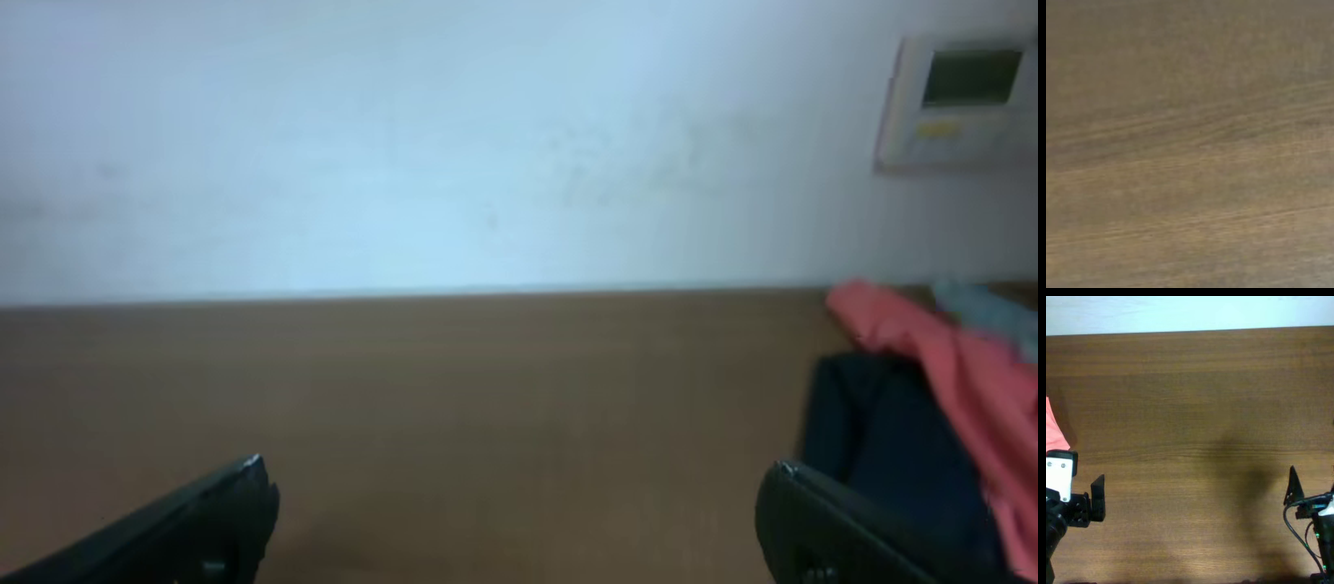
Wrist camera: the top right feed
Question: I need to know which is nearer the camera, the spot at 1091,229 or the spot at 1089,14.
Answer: The spot at 1091,229 is nearer.

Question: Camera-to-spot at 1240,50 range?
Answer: It's 420 mm away.

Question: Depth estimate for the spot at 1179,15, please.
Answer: It's 431 mm away.

